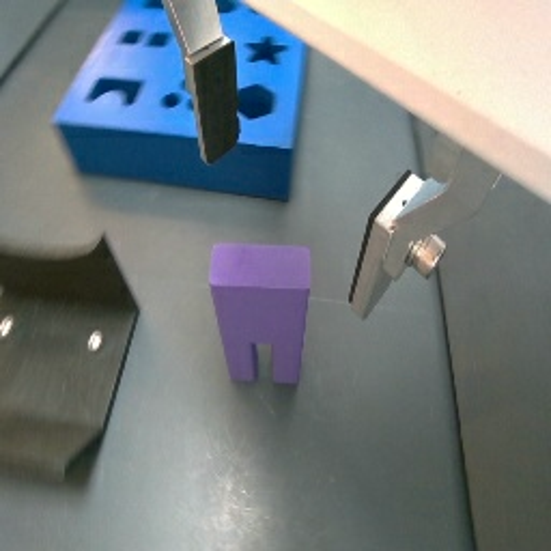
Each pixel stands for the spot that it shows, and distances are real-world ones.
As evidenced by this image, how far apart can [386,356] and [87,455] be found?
225 mm

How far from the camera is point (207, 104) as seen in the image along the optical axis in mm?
140

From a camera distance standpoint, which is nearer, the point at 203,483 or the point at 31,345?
the point at 203,483

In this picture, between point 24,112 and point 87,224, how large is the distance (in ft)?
0.585

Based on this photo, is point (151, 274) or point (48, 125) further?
point (48, 125)

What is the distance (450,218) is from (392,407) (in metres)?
0.176

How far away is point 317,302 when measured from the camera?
0.283m

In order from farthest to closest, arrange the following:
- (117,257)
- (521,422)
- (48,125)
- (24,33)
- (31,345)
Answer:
1. (24,33)
2. (48,125)
3. (117,257)
4. (31,345)
5. (521,422)

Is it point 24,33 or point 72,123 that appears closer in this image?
point 72,123

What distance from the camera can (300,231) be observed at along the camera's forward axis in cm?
31.6

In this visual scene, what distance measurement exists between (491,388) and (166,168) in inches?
11.92

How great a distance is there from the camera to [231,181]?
1.071 feet

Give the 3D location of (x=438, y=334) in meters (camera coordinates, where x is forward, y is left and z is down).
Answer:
(0.268, -0.136, 0.036)

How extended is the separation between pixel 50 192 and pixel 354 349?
0.320 meters

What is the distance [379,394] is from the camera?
0.814ft

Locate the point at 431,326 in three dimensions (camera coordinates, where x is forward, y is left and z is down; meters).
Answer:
(0.272, -0.132, 0.031)

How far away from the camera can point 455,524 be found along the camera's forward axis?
211mm

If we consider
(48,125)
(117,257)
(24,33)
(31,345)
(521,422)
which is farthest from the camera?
(24,33)

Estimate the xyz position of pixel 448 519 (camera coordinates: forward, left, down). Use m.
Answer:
(0.212, -0.115, 0.117)

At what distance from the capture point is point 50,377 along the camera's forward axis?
0.249 meters

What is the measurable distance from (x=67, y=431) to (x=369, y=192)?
0.297 m

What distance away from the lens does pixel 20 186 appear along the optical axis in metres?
0.346

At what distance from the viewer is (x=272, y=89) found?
329mm
